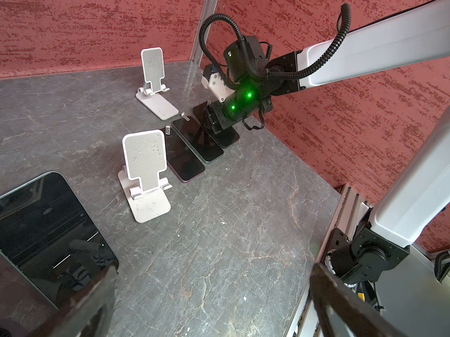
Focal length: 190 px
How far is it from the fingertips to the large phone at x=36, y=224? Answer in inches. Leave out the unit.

7.7

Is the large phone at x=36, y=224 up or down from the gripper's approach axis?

down

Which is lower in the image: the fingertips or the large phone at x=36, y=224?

the fingertips

